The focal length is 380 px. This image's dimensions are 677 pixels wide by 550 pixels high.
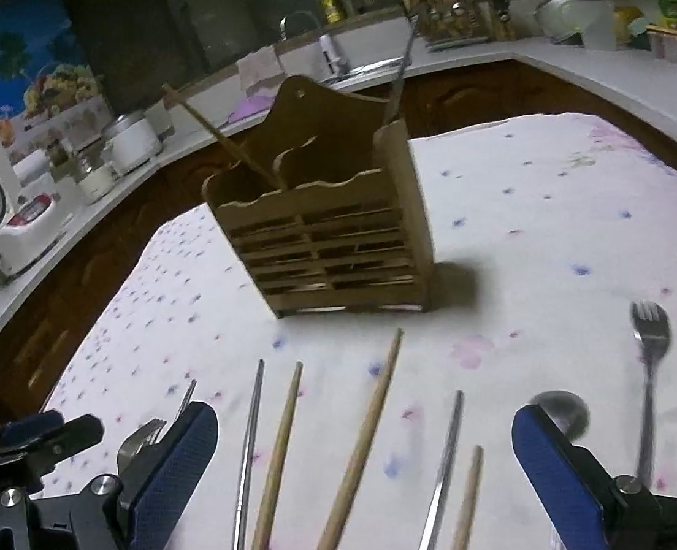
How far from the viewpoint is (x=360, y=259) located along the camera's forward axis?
0.882 ft

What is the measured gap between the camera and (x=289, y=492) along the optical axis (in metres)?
0.196

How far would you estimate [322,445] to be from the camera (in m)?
0.217

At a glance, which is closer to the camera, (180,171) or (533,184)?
(533,184)

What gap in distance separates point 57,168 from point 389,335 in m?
1.921

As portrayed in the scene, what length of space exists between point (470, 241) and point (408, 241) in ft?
0.352

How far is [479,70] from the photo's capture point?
103.8cm

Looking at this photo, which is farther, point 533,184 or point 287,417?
point 533,184

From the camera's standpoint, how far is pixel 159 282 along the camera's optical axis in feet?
1.646

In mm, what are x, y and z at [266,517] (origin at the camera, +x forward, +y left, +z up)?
(186, 45, -140)

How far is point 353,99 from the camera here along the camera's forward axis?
25.7 centimetres

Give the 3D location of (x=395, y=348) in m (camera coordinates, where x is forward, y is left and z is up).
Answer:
(0.260, -0.040, -0.051)

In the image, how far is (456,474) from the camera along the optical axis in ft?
0.562

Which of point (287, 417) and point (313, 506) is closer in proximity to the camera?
point (313, 506)

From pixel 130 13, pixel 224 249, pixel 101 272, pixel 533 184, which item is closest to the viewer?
pixel 533 184

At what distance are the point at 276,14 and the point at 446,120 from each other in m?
1.153

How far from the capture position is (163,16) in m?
1.639

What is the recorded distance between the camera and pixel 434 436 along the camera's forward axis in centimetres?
19.5

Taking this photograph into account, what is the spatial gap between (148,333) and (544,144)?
55.0 cm

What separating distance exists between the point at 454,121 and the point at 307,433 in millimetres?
1194

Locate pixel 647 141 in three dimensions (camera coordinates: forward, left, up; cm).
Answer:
(37.8, -43.1, 20.0)

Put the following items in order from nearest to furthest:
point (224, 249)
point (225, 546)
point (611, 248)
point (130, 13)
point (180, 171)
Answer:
point (225, 546) → point (611, 248) → point (224, 249) → point (180, 171) → point (130, 13)

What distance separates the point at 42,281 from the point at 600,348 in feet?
4.116
